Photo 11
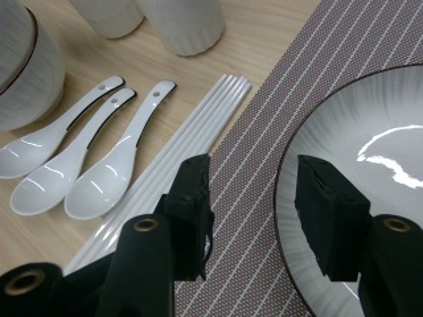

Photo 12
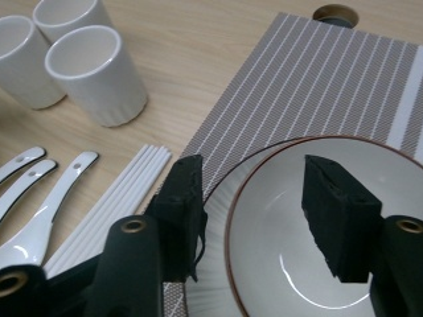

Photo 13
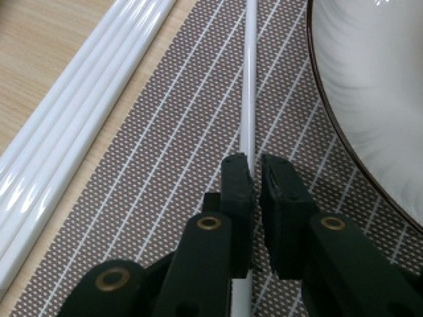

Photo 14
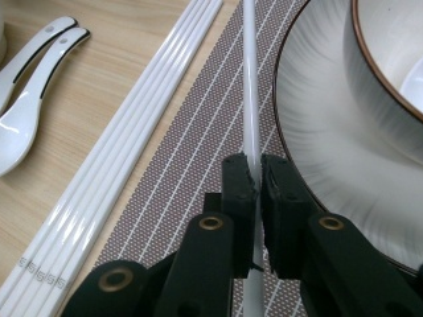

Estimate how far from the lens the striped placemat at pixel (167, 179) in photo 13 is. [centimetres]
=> about 12.6 cm
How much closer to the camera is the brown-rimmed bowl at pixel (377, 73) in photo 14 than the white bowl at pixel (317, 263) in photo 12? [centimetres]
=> 9.9 cm
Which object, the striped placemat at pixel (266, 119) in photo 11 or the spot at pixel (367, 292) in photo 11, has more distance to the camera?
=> the striped placemat at pixel (266, 119) in photo 11
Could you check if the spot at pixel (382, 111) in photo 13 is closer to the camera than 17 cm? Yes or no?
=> yes
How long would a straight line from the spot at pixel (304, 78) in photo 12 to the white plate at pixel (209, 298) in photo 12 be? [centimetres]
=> about 21.2 cm
